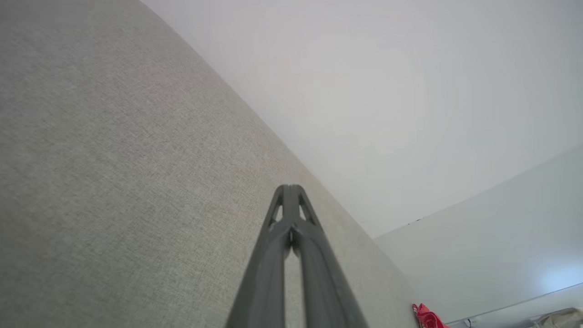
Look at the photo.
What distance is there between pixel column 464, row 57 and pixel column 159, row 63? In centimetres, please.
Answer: around 59.6 centimetres
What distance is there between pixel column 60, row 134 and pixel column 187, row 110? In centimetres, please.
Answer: around 13.5 centimetres
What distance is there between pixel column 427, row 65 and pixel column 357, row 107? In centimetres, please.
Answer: around 18.2 centimetres
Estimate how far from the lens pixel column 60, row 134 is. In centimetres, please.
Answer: around 15.5 centimetres
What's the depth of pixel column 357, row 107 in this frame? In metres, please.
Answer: around 0.587 metres
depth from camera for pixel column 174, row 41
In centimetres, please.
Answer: around 36.4 centimetres
